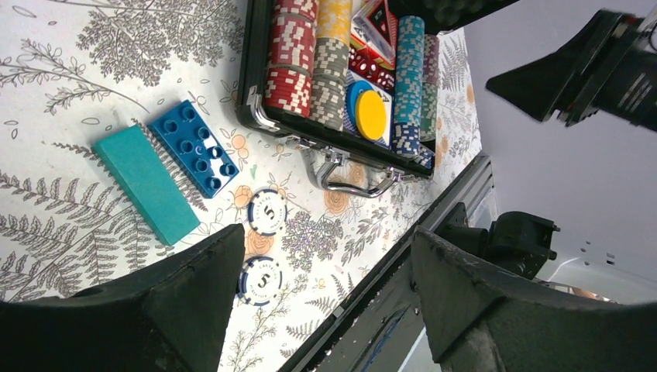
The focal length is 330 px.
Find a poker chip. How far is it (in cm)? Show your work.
Position in the image: (267, 205)
Edge pixels: (267, 189), (267, 235)
Apparent span = 235 - 189 = 46 px
True span ~ 3.9 cm
Distance = focal length * true span / apparent span = 330 * 3.9 / 46 = 28.0 cm
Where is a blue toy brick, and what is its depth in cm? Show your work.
Position in the image: (126, 153)
Edge pixels: (114, 134), (184, 235)
Apparent span = sqrt((184 - 114)**2 + (235 - 134)**2) = 123 px
True span ~ 7.4 cm
Distance = focal length * true span / apparent span = 330 * 7.4 / 123 = 19.9 cm
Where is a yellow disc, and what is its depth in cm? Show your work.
Position in the image: (370, 108)
Edge pixels: (369, 90), (372, 140)
Apparent span = sqrt((372 - 369)**2 + (140 - 90)**2) = 50 px
True span ~ 5.0 cm
Distance = focal length * true span / apparent span = 330 * 5.0 / 50 = 33.0 cm
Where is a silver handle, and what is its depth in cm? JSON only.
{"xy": [334, 162], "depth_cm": 30.9}
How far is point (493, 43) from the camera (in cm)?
65.5
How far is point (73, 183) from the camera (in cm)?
18.5
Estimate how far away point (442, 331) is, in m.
0.106
